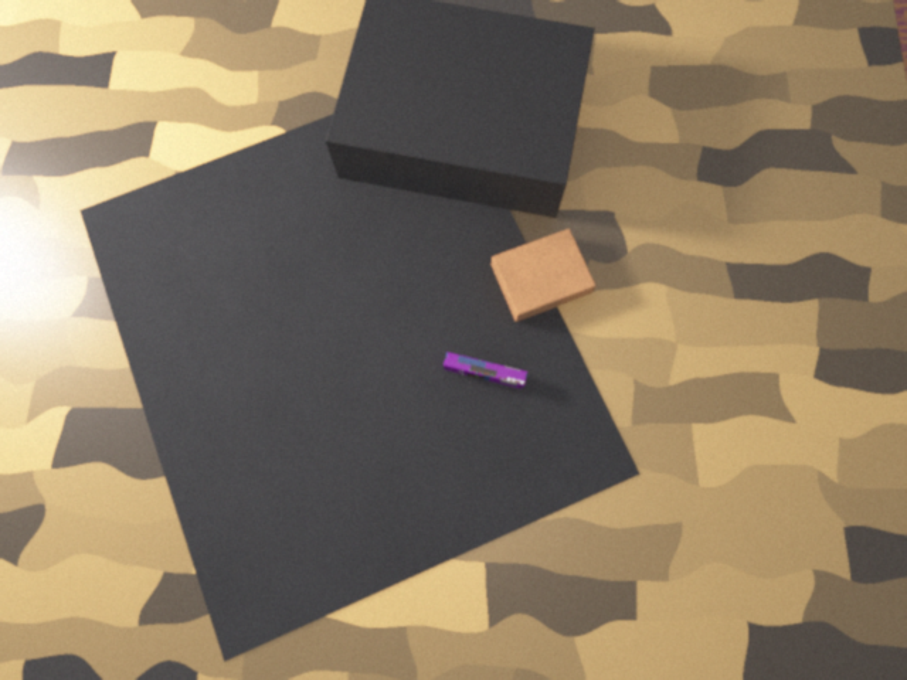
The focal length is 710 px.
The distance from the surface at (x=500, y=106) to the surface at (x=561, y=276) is 0.14 metres.
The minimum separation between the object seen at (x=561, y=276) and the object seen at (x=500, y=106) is 0.02 metres.
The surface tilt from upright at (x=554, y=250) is 90°.
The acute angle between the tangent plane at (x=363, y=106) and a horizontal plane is 0°.
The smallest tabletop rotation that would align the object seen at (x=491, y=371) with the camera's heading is 74°.
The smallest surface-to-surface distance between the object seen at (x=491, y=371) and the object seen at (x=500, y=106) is 0.13 metres.
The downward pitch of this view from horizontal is 75°.
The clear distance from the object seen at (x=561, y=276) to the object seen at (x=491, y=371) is 0.04 metres.
